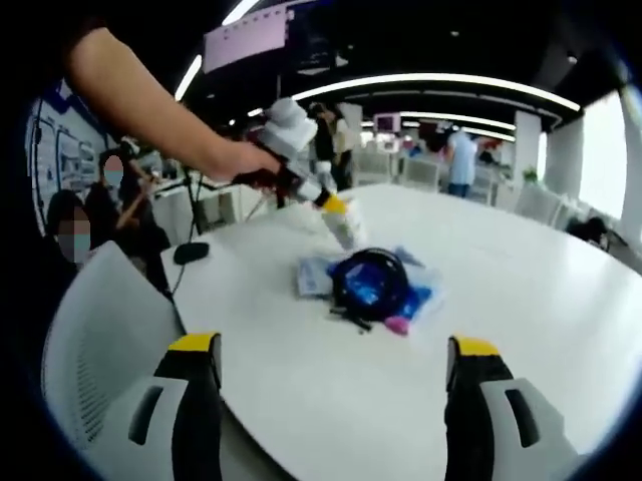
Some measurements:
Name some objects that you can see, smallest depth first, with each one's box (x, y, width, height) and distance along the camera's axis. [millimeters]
- pink object: [384, 317, 25, 19], 247 mm
- black cable coil: [331, 248, 78, 74], 280 mm
- black computer mouse: [174, 243, 35, 23], 418 mm
- white chair: [468, 166, 31, 39], 2326 mm
- white chair: [401, 156, 40, 35], 2372 mm
- white chair: [352, 152, 40, 34], 2783 mm

